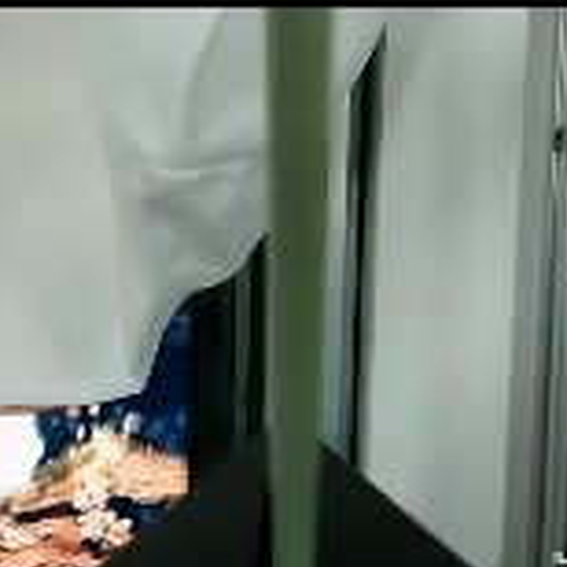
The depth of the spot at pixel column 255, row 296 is 0.348 meters.
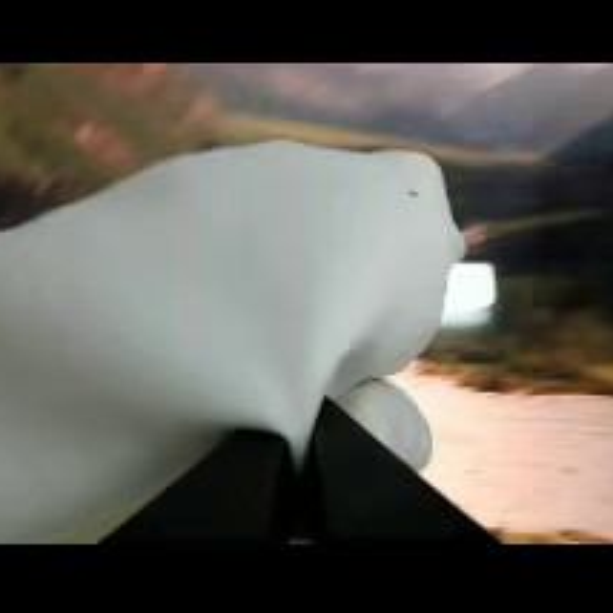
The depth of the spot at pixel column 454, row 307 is 0.526 meters.
